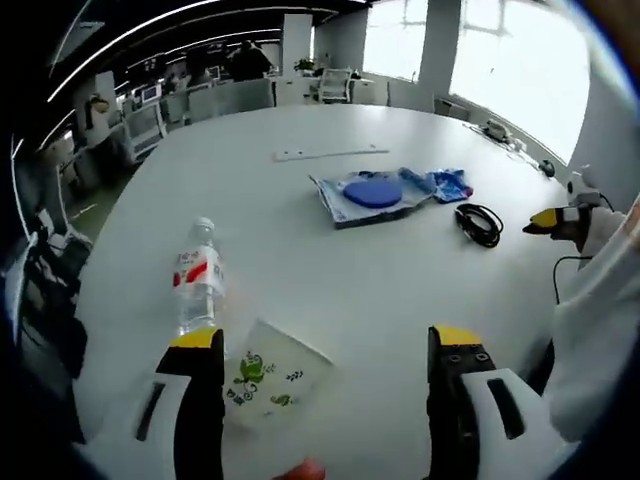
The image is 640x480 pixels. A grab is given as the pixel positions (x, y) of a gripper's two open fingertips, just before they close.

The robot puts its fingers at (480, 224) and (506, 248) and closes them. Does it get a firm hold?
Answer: Yes

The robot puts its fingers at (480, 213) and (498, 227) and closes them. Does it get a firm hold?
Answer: No

